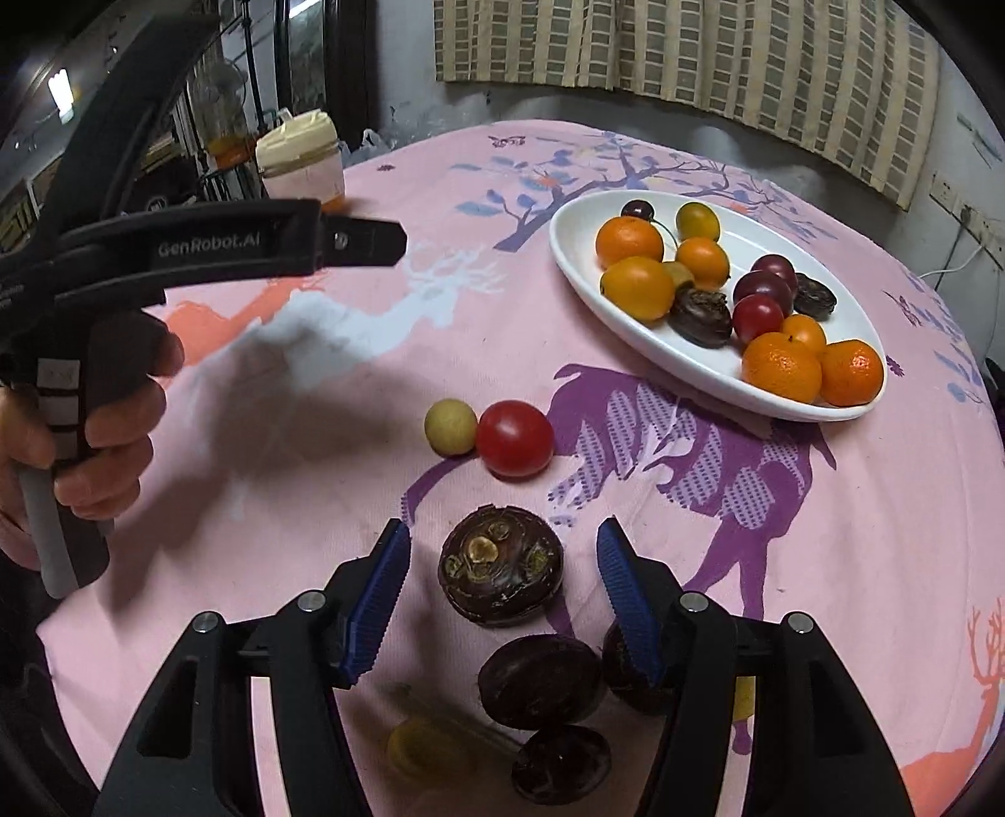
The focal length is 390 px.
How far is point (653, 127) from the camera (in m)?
0.76
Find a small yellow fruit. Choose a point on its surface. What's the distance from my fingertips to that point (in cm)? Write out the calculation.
Where the fingertips would meet: at (508, 535), depth ~ 12.9 cm
Small yellow fruit: at (450, 427), depth ~ 15.3 cm
Forward = object depth - fingertip depth = 15.3 - 12.9 = 2.4 cm
Right of the fingertips ~ -2.3 cm
Down from the fingertips ~ -3.7 cm
Straight-line distance = sqrt(forward**2 + right**2 + down**2) = sqrt(2.4**2 + (-2.3)**2 + (-3.7)**2) = 5.0 cm
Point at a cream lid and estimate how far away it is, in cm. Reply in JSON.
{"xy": [298, 137], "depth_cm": 22.7}
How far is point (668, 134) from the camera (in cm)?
74.8
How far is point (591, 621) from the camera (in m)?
0.12
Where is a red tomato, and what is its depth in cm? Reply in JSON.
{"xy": [514, 437], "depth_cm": 14.4}
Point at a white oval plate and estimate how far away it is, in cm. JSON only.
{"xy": [572, 217], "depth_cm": 24.4}
